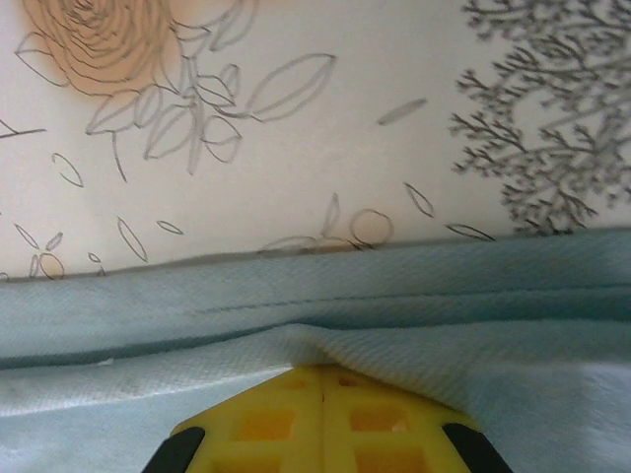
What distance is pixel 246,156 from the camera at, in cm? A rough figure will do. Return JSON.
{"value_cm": 8}
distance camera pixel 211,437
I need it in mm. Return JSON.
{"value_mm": 61}
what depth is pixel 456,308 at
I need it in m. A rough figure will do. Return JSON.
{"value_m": 0.08}
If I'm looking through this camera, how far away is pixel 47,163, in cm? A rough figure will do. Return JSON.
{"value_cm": 10}
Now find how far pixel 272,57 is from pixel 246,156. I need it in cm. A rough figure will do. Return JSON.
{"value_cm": 2}
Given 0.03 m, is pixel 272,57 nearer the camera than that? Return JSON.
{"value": false}
